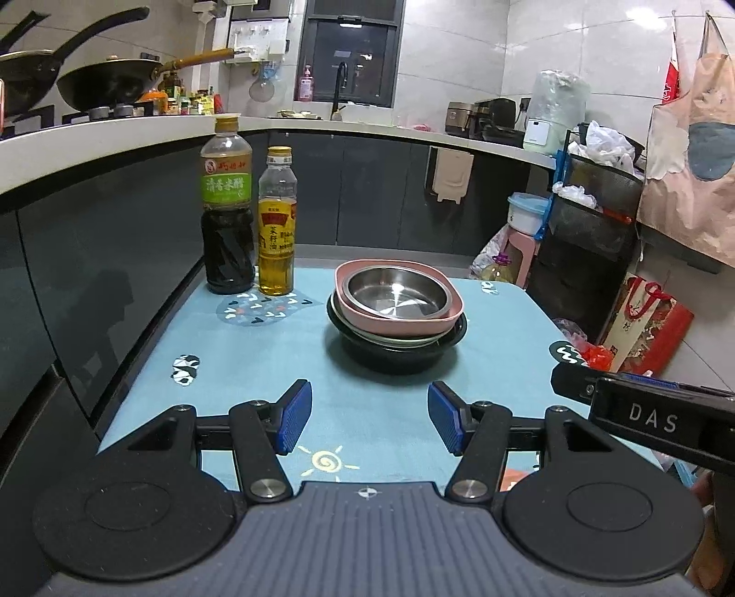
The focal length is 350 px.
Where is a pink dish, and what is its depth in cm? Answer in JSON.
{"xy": [394, 328], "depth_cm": 34.7}
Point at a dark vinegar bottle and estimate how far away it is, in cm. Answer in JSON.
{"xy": [225, 154], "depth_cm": 39.4}
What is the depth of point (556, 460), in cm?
6.4
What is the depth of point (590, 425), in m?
0.08
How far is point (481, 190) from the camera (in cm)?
175.8
